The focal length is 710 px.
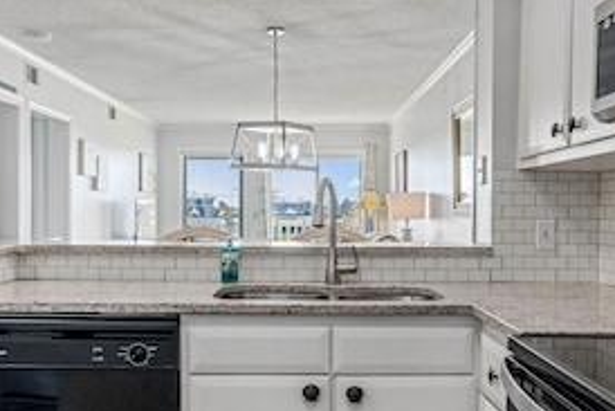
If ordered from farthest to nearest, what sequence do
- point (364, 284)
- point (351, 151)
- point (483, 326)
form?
point (351, 151) → point (364, 284) → point (483, 326)

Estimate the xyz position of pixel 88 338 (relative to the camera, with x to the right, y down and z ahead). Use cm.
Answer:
(-65, 39, 208)

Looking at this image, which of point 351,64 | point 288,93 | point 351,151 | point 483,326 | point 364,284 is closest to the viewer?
point 483,326

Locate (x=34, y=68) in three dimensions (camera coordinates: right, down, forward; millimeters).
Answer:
(-2099, -1050, 5457)

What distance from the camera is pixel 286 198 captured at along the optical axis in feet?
33.7

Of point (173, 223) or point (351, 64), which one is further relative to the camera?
point (173, 223)

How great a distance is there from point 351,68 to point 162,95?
2337mm

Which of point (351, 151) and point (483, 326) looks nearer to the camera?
point (483, 326)

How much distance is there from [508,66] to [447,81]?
323cm

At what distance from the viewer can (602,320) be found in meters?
1.77

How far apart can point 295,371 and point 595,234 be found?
50.2 inches

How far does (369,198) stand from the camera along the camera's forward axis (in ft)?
20.8

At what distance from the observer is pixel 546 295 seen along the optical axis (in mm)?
2276

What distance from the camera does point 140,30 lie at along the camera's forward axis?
4696 mm

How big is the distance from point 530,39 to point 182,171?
26.0 ft

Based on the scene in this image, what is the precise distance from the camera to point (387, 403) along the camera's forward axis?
205 centimetres

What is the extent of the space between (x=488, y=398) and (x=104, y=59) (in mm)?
4501

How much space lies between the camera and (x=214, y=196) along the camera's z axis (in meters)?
10.2

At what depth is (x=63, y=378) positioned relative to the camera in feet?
6.82

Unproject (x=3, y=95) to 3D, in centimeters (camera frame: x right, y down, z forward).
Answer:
(-208, -75, 485)

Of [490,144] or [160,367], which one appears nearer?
[160,367]

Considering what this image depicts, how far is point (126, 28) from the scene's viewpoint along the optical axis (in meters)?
4.63

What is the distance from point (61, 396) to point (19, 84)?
366cm
